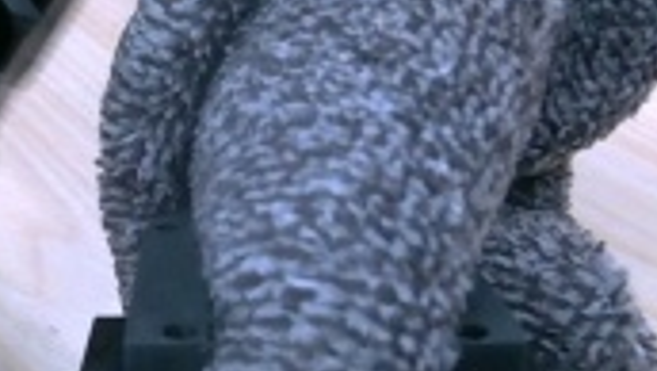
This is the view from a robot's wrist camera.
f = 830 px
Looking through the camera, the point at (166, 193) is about 9.7 cm away.
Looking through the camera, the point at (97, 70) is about 30.8 cm away.
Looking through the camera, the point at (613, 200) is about 26.0 cm away.
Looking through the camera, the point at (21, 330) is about 23.4 cm away.
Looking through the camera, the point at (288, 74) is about 8.3 cm away.
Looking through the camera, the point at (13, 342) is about 23.1 cm away.
